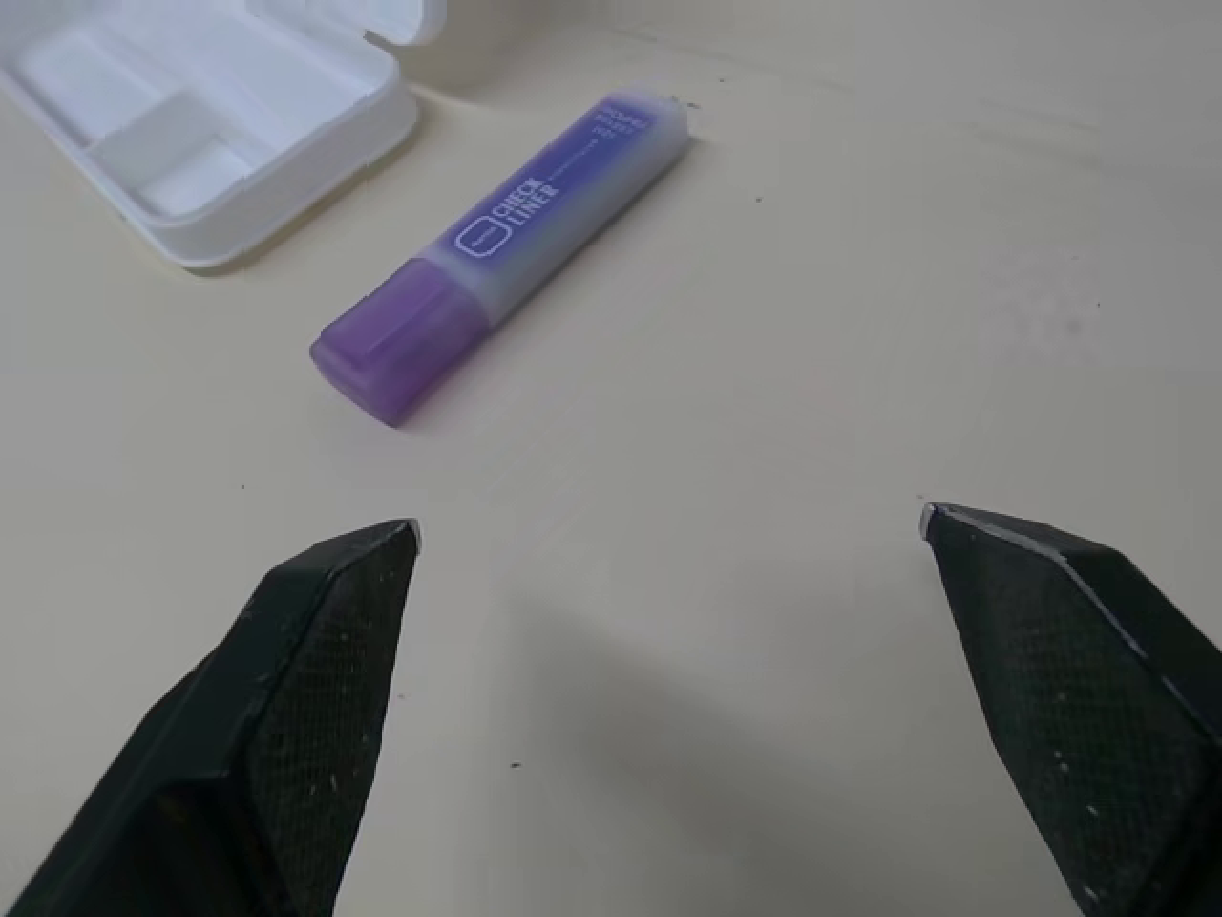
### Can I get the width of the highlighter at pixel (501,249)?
That'd be about 1.0 inches.

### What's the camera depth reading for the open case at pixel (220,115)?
Looks like 9.1 inches.

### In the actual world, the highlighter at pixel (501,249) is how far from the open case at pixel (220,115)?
Roughly 4.9 inches in a straight line.

